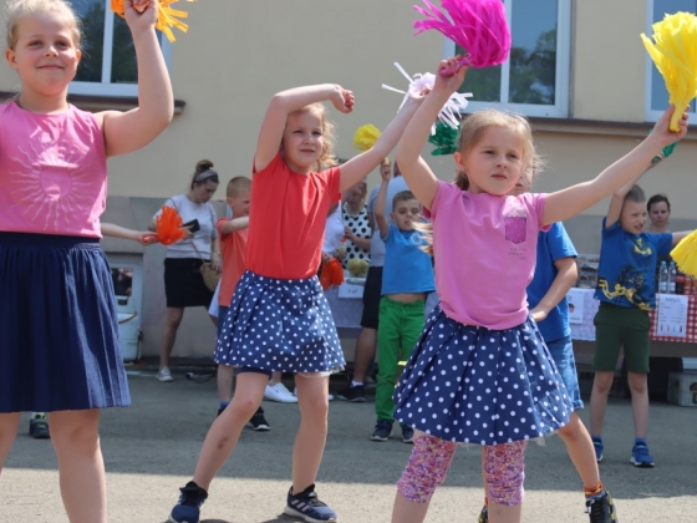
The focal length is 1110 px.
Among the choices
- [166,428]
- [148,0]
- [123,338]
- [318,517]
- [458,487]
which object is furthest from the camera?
[123,338]

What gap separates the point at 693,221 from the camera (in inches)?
429

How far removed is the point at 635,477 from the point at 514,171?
2899 mm

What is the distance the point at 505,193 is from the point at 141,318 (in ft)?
23.7

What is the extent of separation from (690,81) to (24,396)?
228 cm

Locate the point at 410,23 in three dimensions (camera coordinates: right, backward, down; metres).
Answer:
(0.60, -10.87, -2.34)

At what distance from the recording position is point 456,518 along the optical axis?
4.84 m

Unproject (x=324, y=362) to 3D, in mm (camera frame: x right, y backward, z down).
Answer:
(-102, -4711, 429)

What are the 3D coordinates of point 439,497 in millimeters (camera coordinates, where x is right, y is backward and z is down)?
(436, -5267, 1124)

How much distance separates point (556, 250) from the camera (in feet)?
16.4

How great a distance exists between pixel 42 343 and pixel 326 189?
5.62ft

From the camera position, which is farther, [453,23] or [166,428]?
[166,428]

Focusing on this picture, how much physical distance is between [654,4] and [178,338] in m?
5.90

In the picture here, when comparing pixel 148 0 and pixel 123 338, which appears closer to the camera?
pixel 148 0

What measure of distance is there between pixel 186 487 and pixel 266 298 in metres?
0.85

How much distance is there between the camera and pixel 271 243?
4.71 meters

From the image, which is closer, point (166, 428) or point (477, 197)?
point (477, 197)

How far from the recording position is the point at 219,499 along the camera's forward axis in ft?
16.7

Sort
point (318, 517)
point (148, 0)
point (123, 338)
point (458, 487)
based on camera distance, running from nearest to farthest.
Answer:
point (148, 0), point (318, 517), point (458, 487), point (123, 338)

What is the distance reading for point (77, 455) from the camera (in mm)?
3506

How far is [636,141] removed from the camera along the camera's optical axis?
11.0m

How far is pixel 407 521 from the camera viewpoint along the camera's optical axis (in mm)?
3716

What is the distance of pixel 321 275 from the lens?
28.1 ft
